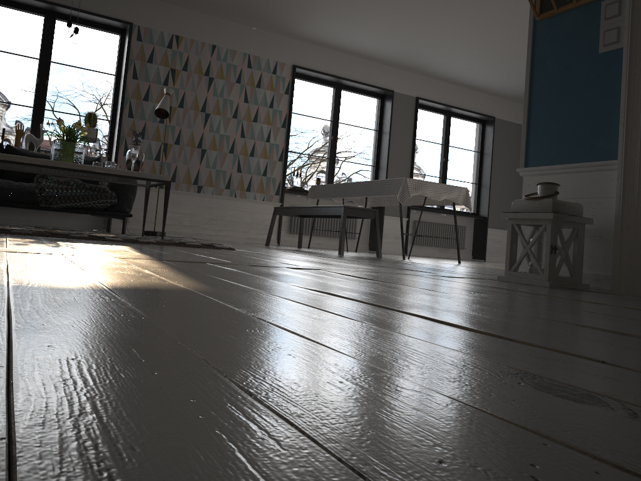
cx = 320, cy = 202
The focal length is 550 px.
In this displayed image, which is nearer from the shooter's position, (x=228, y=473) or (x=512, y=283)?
(x=228, y=473)

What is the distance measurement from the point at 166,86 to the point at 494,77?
519 cm

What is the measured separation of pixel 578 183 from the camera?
2.69m

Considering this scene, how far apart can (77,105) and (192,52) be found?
103ft

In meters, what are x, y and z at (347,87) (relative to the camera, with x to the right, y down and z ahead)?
(0.42, -1.82, 8.78)

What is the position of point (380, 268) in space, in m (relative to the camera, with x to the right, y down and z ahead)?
(0.30, 0.33, 2.78)

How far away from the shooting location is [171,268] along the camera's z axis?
5.25 feet

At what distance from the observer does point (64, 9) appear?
658 centimetres

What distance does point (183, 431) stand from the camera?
324 millimetres

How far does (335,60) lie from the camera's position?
844cm

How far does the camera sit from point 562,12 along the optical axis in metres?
2.88

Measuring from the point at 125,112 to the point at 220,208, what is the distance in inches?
67.5

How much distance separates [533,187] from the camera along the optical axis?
292 cm

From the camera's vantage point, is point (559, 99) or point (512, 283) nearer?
point (512, 283)

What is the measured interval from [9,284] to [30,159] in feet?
10.6

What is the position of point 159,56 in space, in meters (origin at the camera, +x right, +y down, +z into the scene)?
(-2.07, -1.88, 7.14)

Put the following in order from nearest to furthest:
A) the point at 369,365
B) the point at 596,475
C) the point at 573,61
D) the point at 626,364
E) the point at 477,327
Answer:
the point at 596,475, the point at 369,365, the point at 626,364, the point at 477,327, the point at 573,61

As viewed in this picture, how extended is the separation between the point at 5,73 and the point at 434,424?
3878 centimetres

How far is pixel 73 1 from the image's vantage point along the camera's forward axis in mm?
6637

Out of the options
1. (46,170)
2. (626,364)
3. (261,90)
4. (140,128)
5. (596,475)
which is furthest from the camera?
(261,90)

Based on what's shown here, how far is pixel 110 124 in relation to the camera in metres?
7.01

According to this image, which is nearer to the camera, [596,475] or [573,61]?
[596,475]

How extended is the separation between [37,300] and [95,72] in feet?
127
